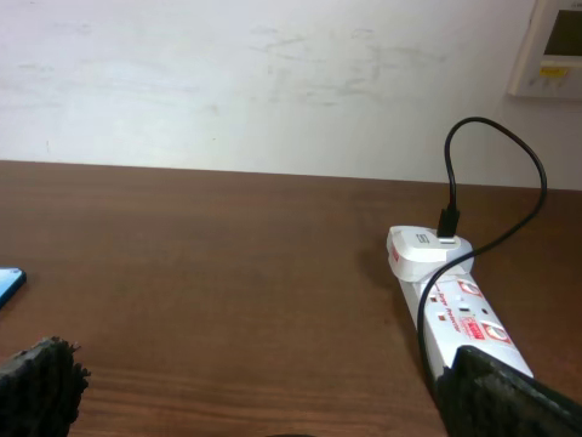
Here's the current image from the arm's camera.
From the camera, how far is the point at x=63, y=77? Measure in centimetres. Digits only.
54.9

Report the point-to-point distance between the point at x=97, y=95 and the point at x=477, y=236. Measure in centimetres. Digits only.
55.9

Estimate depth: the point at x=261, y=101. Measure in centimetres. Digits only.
57.3

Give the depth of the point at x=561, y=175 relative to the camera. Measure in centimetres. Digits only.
63.7

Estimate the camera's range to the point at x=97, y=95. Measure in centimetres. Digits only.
56.4

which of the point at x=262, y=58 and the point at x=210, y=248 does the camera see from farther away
point at x=262, y=58

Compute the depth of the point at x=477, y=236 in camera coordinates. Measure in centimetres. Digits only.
49.9

